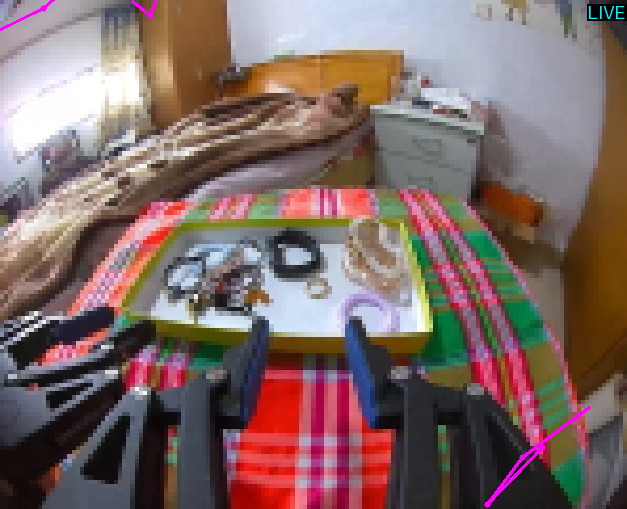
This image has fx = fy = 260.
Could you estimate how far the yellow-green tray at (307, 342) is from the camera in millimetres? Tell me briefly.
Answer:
It's 176 millimetres away.
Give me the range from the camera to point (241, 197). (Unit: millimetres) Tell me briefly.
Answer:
I'd estimate 408 millimetres.
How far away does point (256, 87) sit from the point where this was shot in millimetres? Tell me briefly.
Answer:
Point (256, 87) sits about 1522 millimetres away.
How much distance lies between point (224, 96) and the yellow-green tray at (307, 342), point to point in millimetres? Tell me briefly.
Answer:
~2214 millimetres
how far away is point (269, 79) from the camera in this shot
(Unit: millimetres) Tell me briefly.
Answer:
Looks like 1431 millimetres.
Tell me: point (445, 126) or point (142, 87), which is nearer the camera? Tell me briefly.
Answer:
Going with point (445, 126).
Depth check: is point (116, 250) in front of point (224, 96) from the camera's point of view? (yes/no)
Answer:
Yes
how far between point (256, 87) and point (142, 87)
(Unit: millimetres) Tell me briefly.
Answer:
Best guess: 1283 millimetres.
